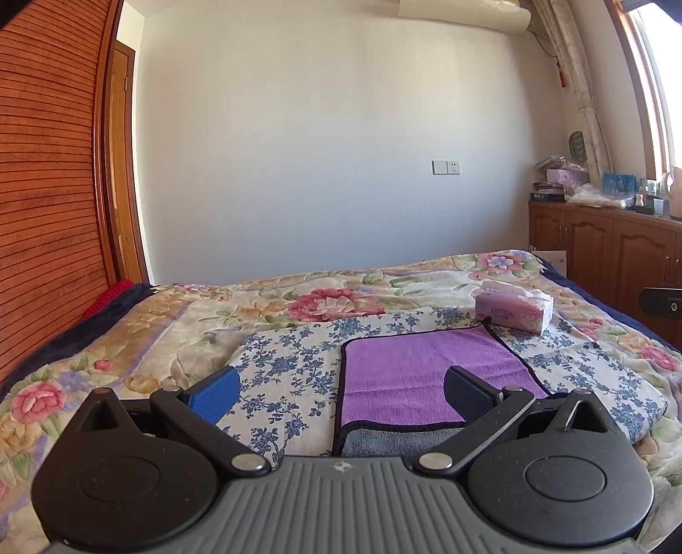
> Distance of the surface at (228,124) from the lens?
5.3 feet
> Is the distance from the camera to the surface at (403,393) smaller than the distance from the camera to the surface at (607,322)? True or false?
true
> What is the distance between the camera and the surface at (423,166)?
5.7 feet
> Say the depth of the surface at (590,159).
4.4 feet
> what is distance of the surface at (553,341) to the camera
1.7 feet
